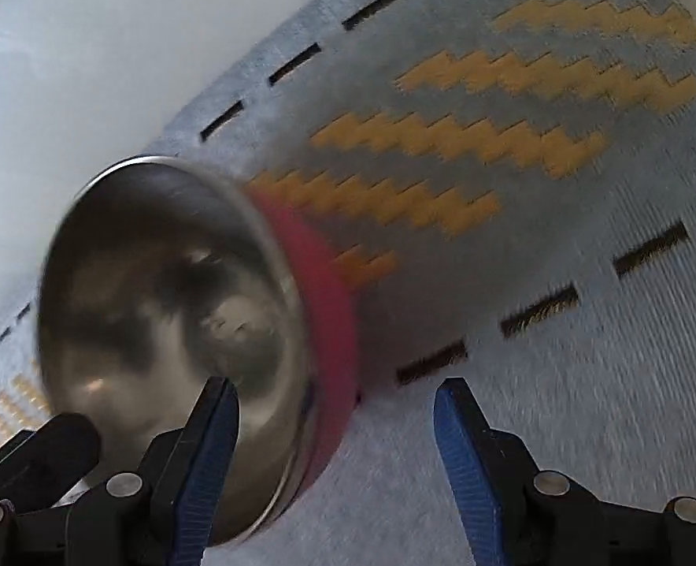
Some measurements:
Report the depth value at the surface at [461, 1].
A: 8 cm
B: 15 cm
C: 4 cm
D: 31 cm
B
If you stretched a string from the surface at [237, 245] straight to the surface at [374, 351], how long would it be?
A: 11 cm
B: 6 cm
B
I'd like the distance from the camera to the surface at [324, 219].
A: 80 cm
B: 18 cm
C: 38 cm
B
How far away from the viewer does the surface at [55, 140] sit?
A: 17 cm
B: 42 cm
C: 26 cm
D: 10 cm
C
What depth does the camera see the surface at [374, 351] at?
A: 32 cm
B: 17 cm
B
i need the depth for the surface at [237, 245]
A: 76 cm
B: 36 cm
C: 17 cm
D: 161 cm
C
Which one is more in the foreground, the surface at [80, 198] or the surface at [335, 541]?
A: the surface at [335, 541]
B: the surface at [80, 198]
B
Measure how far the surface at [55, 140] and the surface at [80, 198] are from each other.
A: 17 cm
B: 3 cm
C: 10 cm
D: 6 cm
A
